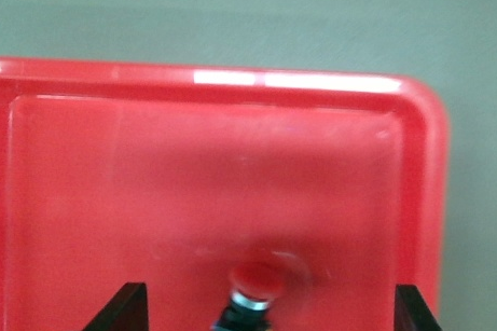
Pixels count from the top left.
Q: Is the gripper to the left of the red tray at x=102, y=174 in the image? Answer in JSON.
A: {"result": false}
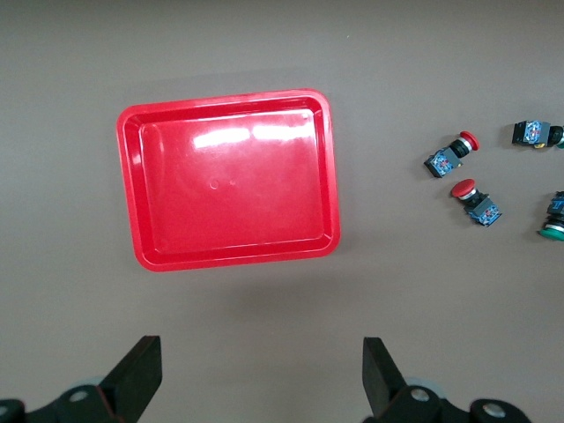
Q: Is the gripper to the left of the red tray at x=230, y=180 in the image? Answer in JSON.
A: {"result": false}
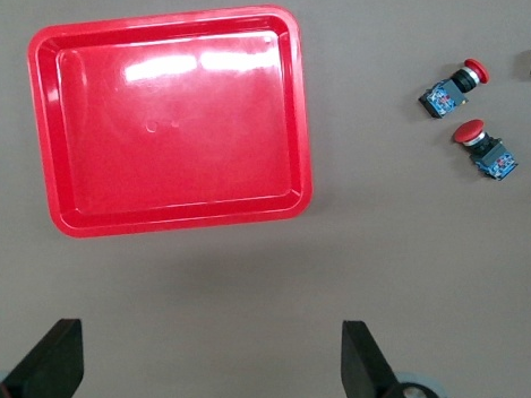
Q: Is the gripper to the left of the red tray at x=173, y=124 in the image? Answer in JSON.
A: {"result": false}
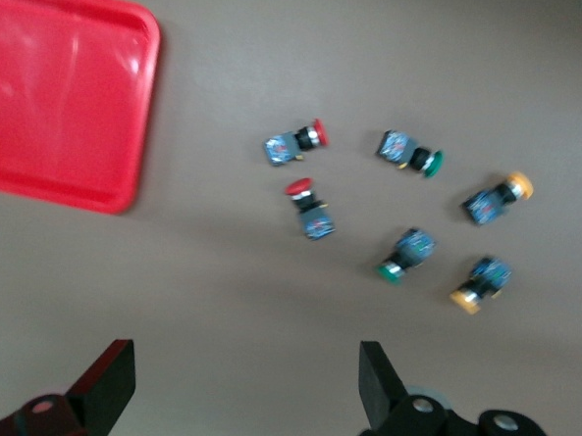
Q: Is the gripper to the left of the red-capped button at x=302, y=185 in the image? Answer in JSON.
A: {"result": true}
